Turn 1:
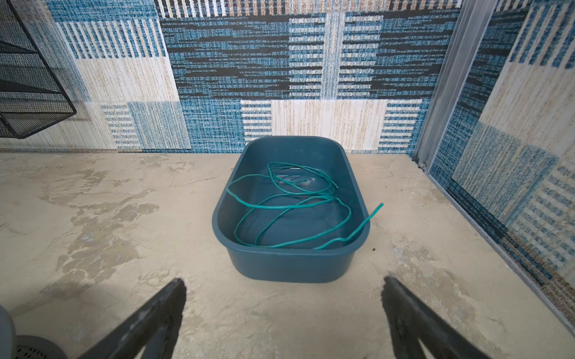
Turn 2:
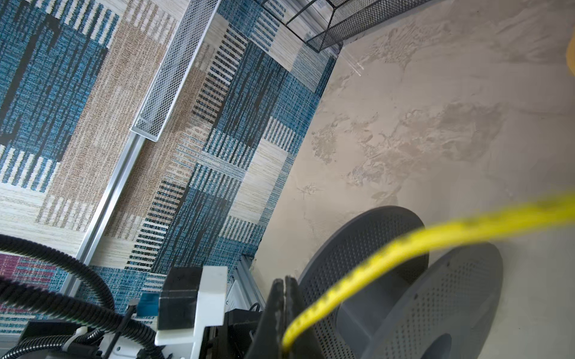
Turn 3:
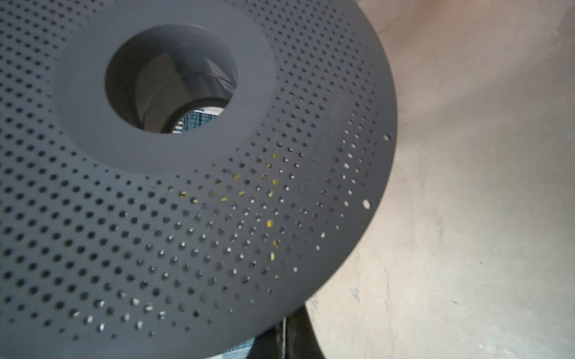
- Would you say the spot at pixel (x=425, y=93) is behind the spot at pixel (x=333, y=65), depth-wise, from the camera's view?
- yes
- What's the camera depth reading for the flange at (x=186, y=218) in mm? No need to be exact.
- 66 millimeters
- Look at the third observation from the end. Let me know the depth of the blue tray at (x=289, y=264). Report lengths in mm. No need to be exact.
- 188 millimeters
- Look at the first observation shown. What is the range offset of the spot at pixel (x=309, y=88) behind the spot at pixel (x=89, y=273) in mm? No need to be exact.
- 202 millimeters
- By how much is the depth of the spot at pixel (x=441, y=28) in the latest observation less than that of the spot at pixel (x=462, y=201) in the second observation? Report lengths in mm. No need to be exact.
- 82 millimeters
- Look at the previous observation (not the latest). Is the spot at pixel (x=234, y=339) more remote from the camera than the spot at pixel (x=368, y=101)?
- no
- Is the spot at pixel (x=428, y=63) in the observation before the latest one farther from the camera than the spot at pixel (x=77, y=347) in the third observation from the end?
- yes
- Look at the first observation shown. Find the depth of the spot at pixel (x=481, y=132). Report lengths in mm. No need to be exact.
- 346 millimeters
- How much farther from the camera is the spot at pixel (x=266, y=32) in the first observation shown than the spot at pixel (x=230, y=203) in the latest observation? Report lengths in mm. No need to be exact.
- 321 millimeters
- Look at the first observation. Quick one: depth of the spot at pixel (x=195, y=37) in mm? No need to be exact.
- 397 millimeters
